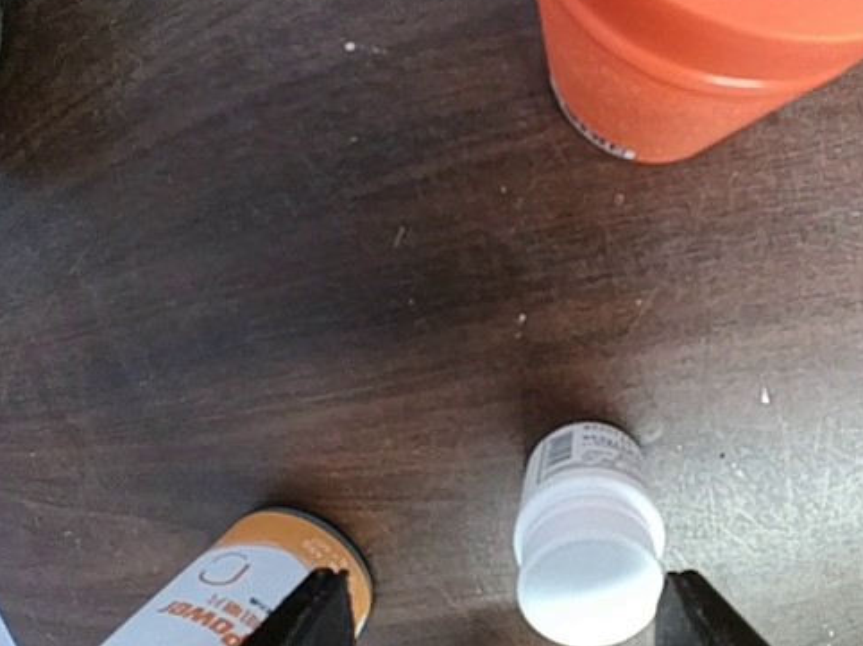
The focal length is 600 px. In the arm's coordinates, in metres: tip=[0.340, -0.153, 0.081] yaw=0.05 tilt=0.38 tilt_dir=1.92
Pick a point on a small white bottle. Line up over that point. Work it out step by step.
Small white bottle: pixel (588, 525)
Going straight down, the gripper lands at: (515, 563)
Offset right in the image ~ 0.013 m
Offset up in the image ~ 0.007 m
Image right, in the arm's axes = (cos(yaw), sin(yaw)) = (cos(0.05), sin(0.05)) = (0.999, 0.050)
Image up, in the arm's axes = (-sin(yaw), cos(yaw)) = (-0.050, 0.999)
Move = offset right * image right + offset up * image up = 0.013 * (0.999, 0.050) + 0.007 * (-0.050, 0.999) = (0.013, 0.008) m
New position = tip + move = (0.340, -0.153) + (0.013, 0.008) = (0.353, -0.145) m
Distance to move = sqrt(0.013**2 + 0.008**2) = 0.015 m
Lined up before moving (within 0.02 m)? 0.015 < 0.02, so yes
